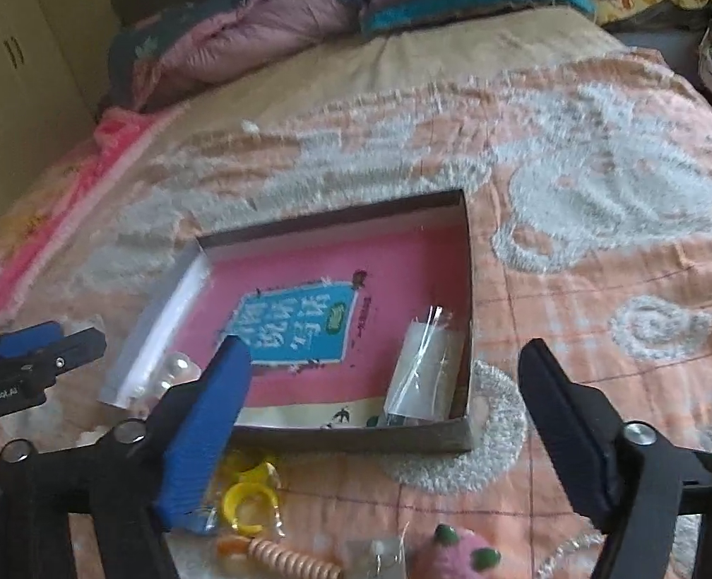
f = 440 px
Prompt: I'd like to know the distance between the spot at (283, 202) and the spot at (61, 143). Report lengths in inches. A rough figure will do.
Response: 106

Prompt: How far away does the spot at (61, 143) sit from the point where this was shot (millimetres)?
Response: 2272

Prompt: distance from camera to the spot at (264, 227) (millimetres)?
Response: 442

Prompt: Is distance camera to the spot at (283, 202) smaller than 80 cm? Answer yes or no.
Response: yes

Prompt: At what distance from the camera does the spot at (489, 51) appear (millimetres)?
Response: 726

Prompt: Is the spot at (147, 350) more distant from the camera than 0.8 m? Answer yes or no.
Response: no

